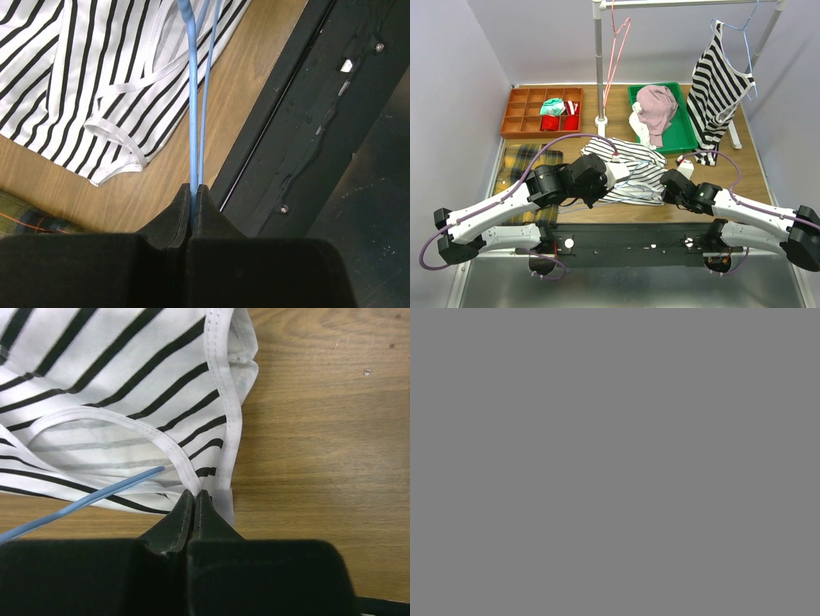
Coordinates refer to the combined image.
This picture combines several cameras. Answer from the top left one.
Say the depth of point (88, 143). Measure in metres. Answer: Somewhere near 0.341 m.
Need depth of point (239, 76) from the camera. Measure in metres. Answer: Approximately 0.326 m.
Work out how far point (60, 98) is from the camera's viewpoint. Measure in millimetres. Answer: Maybe 323 mm.
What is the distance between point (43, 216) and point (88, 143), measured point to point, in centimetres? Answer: My estimate is 12.1 cm.
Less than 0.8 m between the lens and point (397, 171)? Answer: yes
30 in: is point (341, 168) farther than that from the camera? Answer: no
